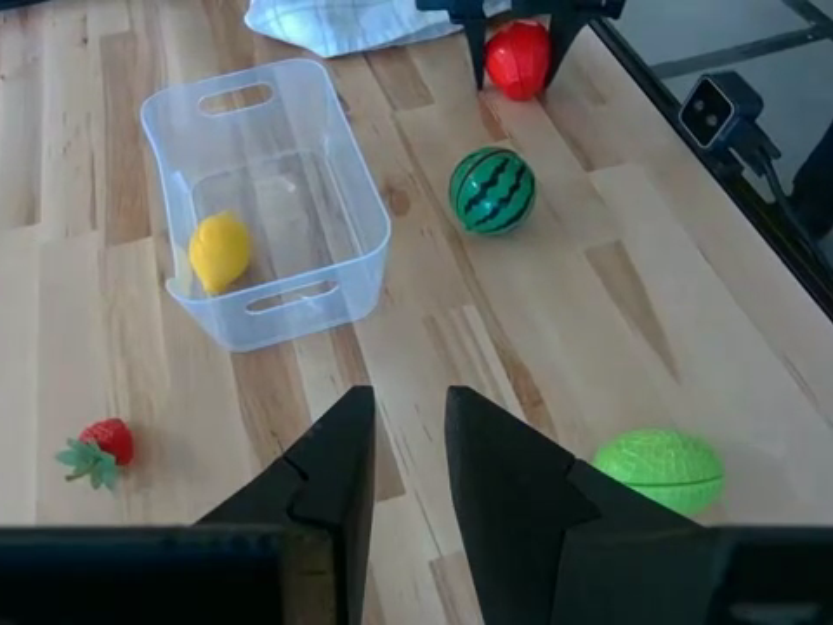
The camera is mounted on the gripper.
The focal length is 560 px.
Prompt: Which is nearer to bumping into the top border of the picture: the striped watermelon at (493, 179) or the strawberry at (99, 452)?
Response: The striped watermelon

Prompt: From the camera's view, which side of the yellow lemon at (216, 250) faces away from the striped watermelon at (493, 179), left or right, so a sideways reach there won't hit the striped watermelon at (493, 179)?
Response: Left

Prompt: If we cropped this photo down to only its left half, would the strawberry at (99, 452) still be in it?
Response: Yes

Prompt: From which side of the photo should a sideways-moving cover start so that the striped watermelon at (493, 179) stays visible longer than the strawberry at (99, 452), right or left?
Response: Left

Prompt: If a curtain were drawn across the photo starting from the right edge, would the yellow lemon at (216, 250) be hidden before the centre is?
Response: No

